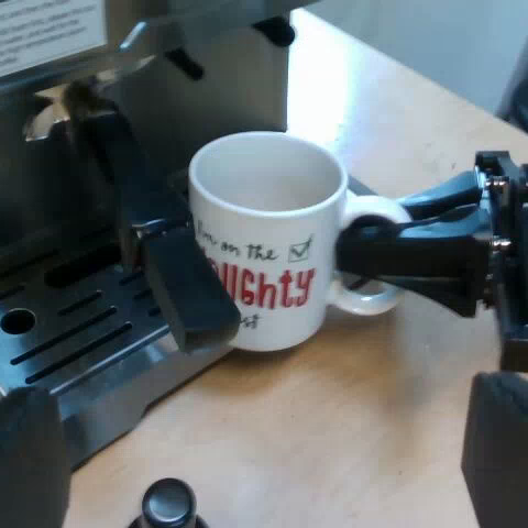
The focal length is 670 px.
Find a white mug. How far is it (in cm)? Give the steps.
Location: (273, 202)
Endpoints: (272, 132), (327, 304)
Size in the image = sqrt((327 - 272)^2 + (304 - 132)^2) = 181 px
Actual size: about 10.0 cm
Depth = focal length * actual size / size in the image = 670 * 10.0 / 181 = 37.0 cm
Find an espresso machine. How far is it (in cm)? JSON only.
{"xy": [47, 121], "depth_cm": 32.9}
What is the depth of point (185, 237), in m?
0.240
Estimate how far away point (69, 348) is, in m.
0.368
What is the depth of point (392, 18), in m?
1.474
